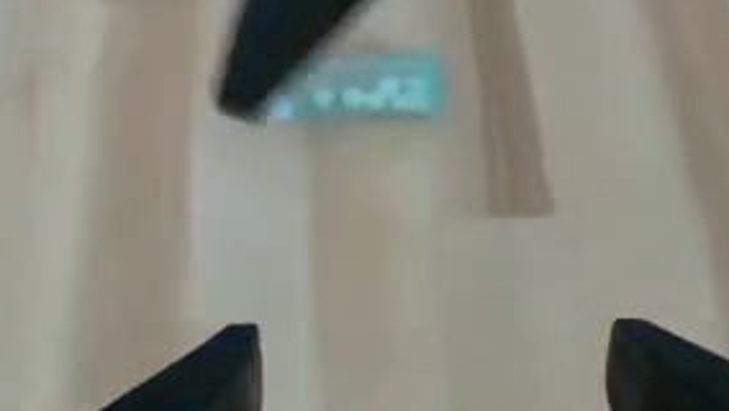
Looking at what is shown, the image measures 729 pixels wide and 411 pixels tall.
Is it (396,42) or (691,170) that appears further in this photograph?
(396,42)

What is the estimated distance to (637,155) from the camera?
1.017 ft

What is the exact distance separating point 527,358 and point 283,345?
3.19 inches

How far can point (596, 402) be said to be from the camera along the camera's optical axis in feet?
0.876

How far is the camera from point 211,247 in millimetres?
295

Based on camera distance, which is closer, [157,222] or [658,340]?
[658,340]

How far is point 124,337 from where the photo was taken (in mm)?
280

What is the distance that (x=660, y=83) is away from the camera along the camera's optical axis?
0.325 meters

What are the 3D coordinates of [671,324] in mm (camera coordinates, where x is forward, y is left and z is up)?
(279, -103, -40)

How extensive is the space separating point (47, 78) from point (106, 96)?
27 mm

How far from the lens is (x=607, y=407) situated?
0.266 meters

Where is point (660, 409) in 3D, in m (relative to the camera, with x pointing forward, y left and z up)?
(0.091, -0.032, -0.022)

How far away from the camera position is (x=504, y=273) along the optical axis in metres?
0.288

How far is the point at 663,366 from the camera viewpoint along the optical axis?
0.090 m

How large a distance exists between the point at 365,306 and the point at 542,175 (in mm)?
82

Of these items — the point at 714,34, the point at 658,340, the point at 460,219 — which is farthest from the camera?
the point at 714,34

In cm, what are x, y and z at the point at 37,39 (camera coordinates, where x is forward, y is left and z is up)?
(33.9, 13.4, 6.8)

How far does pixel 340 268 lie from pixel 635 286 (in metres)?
0.102

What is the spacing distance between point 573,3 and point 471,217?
0.358ft

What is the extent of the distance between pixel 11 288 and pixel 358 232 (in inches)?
4.84

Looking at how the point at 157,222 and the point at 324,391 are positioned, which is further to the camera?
the point at 157,222

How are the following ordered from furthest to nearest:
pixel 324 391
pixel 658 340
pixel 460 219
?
pixel 460 219, pixel 324 391, pixel 658 340

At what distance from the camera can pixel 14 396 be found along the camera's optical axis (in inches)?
10.66
